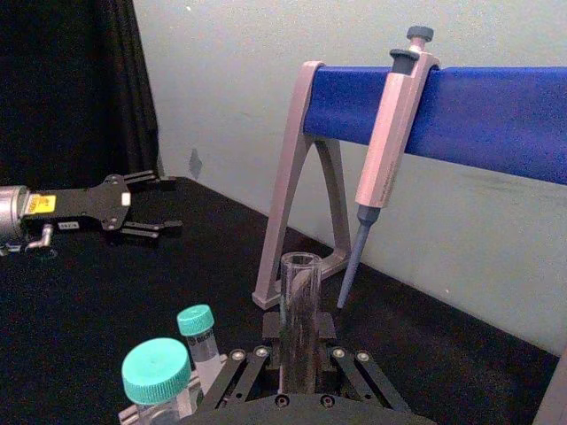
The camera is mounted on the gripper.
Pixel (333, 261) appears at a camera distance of 49 cm.
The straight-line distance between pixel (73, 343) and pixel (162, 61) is 68 cm.
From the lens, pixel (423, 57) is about 25 cm away.
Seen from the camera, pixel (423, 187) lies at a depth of 41 cm.
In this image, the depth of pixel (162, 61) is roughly 82 cm.
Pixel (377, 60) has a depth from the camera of 41 cm.
